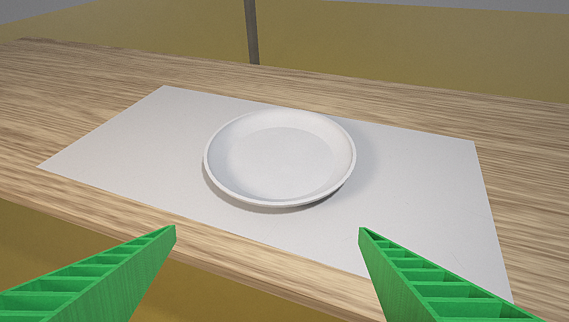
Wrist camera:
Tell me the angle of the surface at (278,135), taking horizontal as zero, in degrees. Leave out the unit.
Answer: 0
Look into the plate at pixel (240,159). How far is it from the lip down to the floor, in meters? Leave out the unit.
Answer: 0.022
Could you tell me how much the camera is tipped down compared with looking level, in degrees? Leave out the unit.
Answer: 41
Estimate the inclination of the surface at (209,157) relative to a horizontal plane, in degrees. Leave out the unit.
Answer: 58
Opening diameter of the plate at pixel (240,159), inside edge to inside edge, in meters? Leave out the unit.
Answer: 0.206
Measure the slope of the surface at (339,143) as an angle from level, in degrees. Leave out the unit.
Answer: 39
